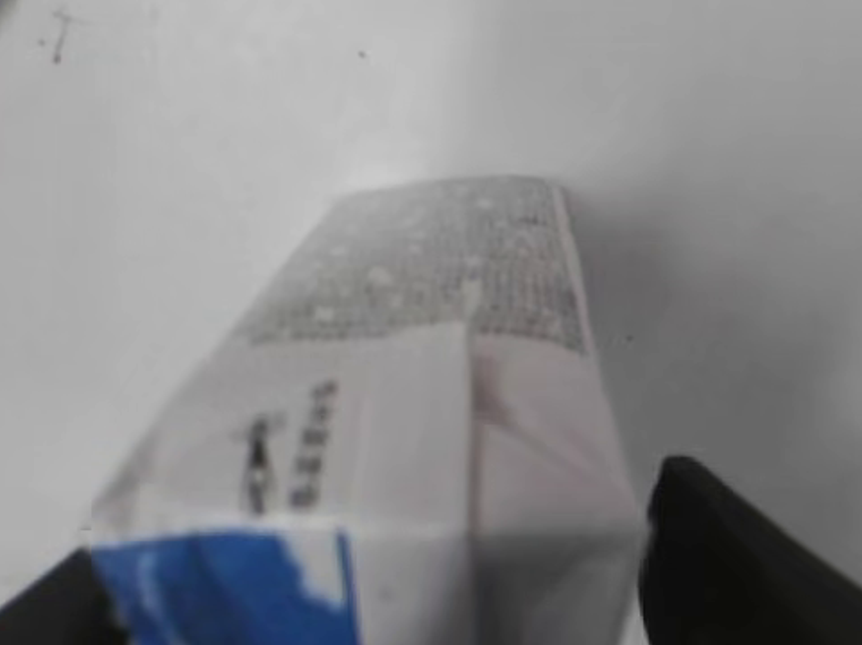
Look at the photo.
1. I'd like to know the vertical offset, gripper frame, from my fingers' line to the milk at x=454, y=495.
Jog 4.1 cm up.
